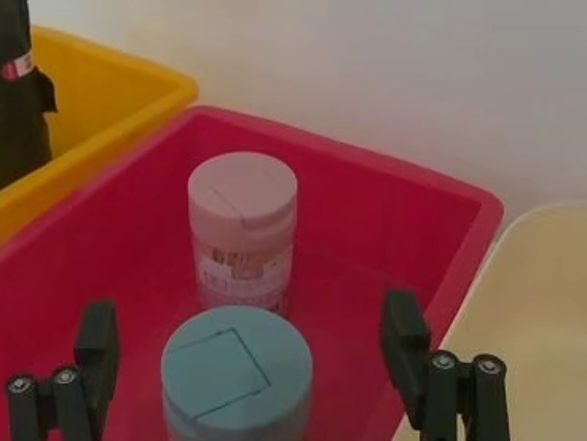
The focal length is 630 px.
camera-to-spot at pixel (516, 194) distance ... 0.37 meters
the spot at pixel (402, 74) z distance from camera ... 0.37 meters
the blue-lidded jar at pixel (236, 379) depth estimate ... 0.20 meters
camera depth of the spot at pixel (380, 149) ... 0.40 meters
the blue-lidded jar at pixel (236, 379) ↔ the spot at pixel (402, 74) distance ... 0.24 meters
the spot at pixel (292, 312) → the spot at pixel (516, 194) length ... 0.15 meters
